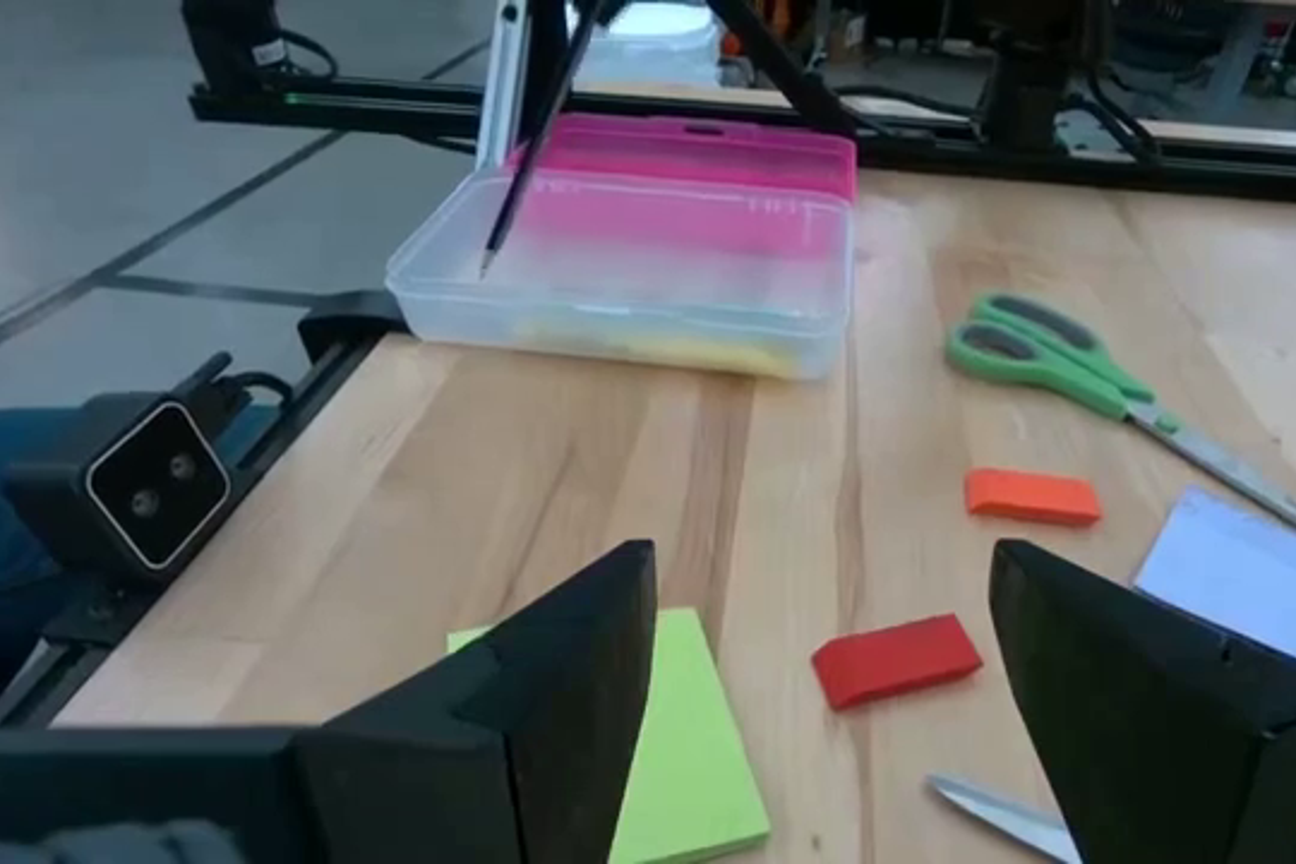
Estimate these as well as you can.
If a printed copy of the photo were rotated by 180 degrees once, where would the orange block at (1050,500) be, left or right?
a) left
b) right
a)
If the orange block at (1050,500) were pushed a little toward the right edge of the frame, would it get farther from the centre?
a) no
b) yes
b)
Is the small red block at (879,663) lost if only the right half of the frame is kept?
a) no
b) yes
a)
